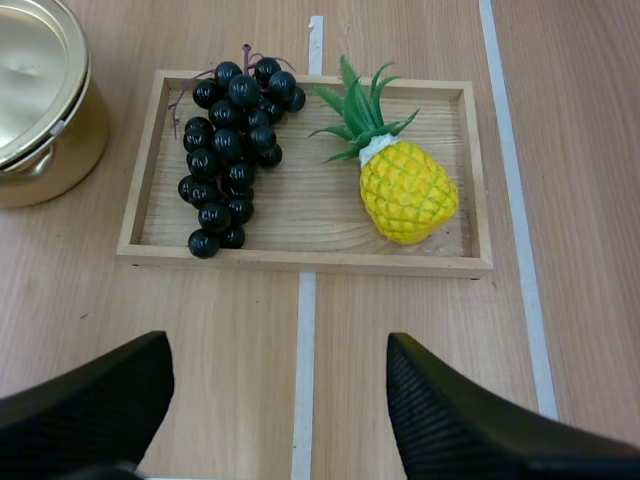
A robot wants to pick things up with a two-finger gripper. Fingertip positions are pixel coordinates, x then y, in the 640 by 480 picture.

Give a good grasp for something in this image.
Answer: [[402, 137], [408, 251]]

